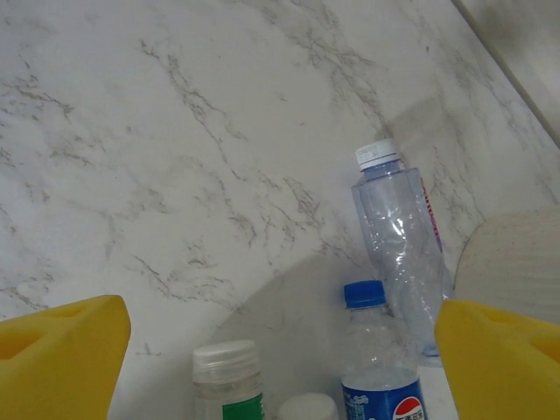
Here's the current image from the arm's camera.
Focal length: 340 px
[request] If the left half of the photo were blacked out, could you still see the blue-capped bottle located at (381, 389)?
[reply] Yes
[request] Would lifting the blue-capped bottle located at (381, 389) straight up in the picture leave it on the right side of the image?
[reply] Yes
